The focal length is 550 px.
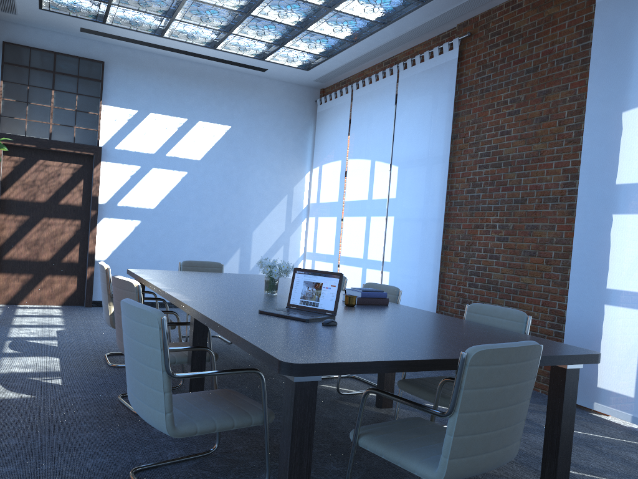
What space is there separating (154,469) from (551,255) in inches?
158

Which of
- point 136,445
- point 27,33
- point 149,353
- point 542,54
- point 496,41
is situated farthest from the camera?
point 27,33

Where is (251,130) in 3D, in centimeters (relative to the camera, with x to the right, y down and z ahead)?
(-116, -225, 943)

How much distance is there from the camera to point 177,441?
11.0 feet

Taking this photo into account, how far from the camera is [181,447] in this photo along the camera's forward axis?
10.7 feet

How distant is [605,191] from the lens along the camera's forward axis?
4677mm

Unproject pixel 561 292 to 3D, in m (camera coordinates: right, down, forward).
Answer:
(2.25, 0.29, 5.11)

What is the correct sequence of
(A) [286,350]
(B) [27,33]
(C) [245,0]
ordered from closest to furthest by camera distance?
1. (A) [286,350]
2. (C) [245,0]
3. (B) [27,33]

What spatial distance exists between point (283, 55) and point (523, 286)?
5.06 meters

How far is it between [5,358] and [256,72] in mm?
6100

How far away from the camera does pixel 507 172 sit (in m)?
5.80

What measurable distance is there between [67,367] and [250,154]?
546cm

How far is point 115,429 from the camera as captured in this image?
3.46 metres

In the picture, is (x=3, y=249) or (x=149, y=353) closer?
(x=149, y=353)

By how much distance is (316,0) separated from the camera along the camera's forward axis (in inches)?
249

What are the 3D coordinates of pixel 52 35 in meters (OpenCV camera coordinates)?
(-3.86, -3.27, 8.01)

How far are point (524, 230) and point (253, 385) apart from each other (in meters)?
3.07

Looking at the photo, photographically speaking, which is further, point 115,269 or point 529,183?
point 115,269

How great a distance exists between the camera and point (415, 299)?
6.97 m

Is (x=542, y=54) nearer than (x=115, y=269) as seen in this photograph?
Yes

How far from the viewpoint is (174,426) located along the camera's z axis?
245 centimetres

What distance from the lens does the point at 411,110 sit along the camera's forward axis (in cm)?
727

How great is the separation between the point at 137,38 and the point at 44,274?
3730 mm
